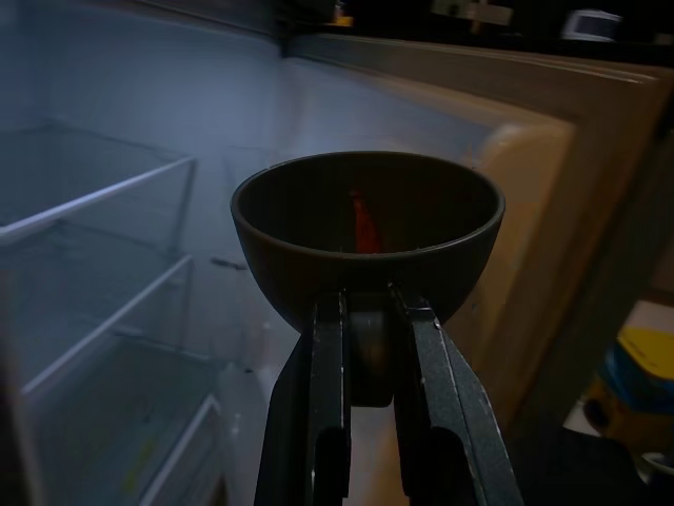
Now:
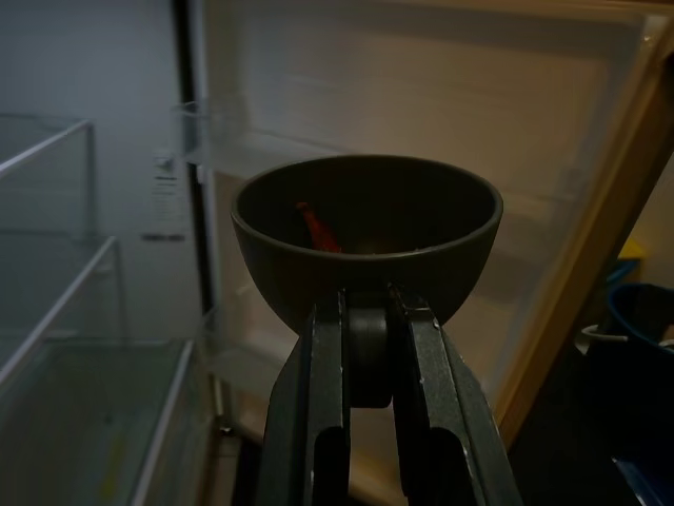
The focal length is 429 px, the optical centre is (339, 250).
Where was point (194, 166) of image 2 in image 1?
hidden
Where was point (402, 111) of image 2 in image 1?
hidden
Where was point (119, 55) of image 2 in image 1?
[228, 109]
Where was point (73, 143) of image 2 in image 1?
[177, 173]
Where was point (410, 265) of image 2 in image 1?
on the gripper
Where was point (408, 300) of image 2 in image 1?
on the gripper
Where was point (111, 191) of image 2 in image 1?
[197, 217]
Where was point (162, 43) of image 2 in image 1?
[264, 104]
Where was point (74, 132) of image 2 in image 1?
[179, 164]
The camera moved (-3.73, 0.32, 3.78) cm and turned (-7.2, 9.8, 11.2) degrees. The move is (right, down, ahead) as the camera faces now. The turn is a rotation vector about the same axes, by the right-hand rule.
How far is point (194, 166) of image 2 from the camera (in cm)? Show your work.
Match in image 1: hidden, so can't triangulate
Depth by eye: about 58.2 cm
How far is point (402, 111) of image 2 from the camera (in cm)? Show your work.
Match in image 1: hidden, so can't triangulate
Depth by eye: about 49.6 cm
